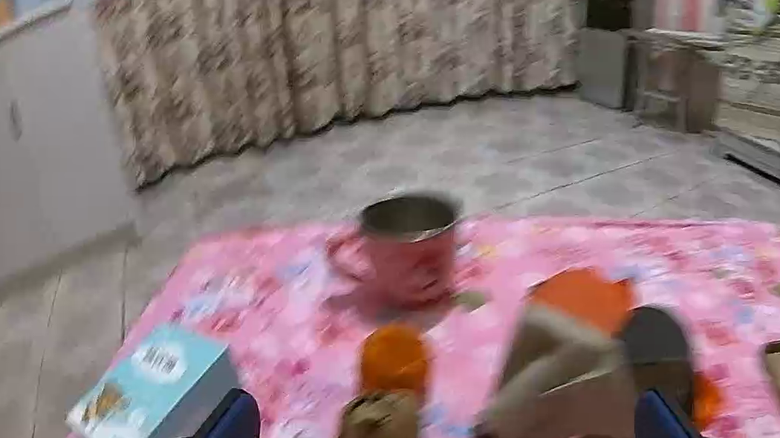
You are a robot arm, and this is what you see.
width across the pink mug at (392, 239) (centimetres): 9.9
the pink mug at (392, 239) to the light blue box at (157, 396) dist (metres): 0.190
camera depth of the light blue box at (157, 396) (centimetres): 22.5
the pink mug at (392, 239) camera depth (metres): 0.321
